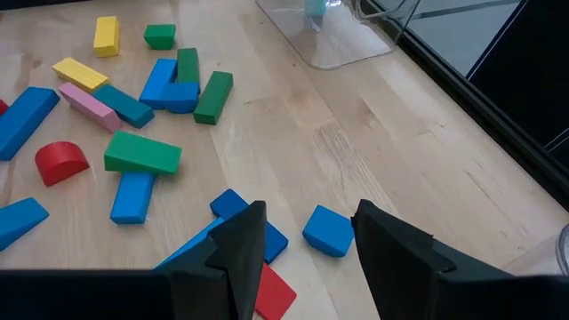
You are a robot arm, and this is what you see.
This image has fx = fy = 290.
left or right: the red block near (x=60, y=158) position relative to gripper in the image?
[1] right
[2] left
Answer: [2]
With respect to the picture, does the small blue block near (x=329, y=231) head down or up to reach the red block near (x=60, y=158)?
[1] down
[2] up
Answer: [2]
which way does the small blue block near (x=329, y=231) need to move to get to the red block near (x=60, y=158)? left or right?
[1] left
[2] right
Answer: [1]
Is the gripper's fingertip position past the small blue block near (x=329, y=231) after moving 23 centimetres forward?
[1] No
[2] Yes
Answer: [2]
